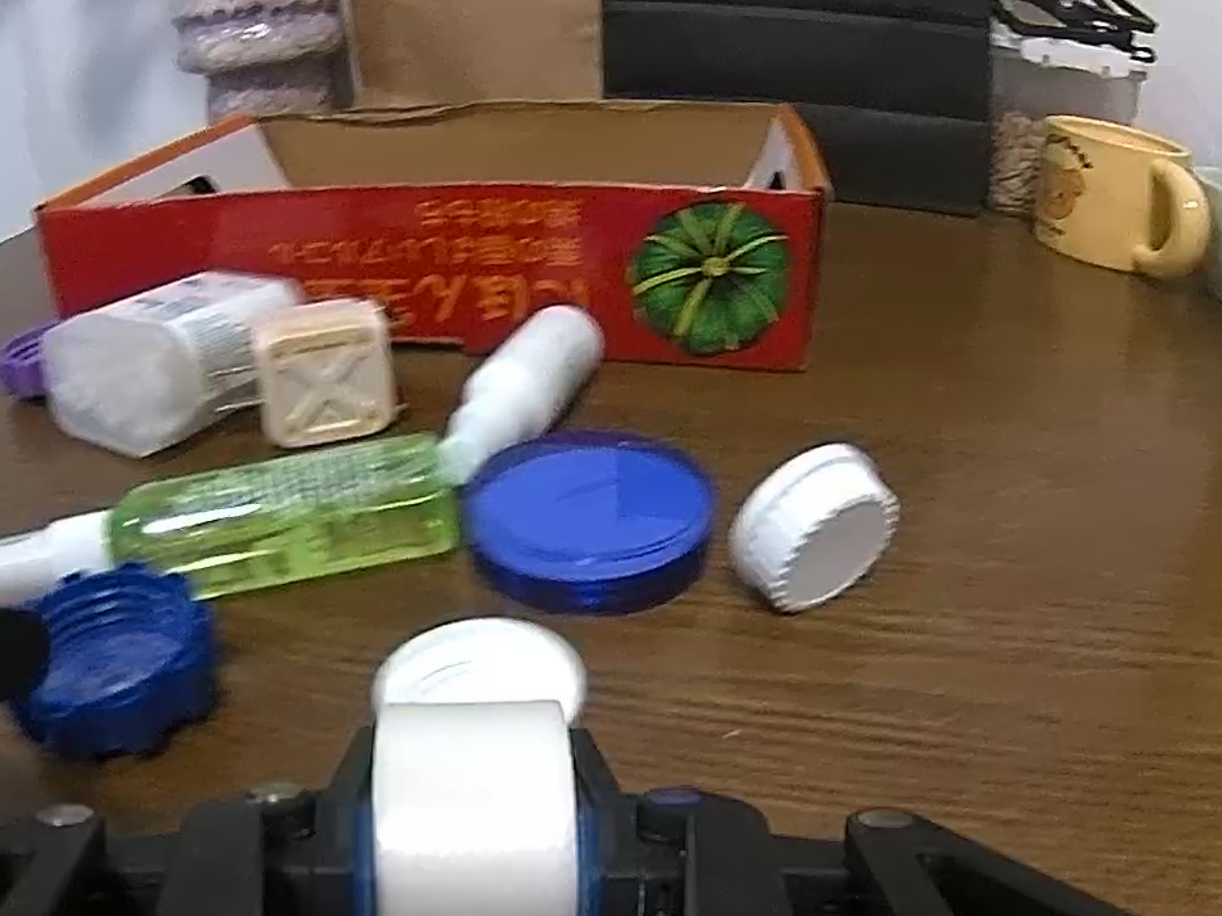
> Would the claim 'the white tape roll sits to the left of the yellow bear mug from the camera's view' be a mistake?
no
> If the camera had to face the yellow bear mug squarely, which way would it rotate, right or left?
right
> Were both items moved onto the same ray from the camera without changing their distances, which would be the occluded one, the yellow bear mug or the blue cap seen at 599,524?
the yellow bear mug
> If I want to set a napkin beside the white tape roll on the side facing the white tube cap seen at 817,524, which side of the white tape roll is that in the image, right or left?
right
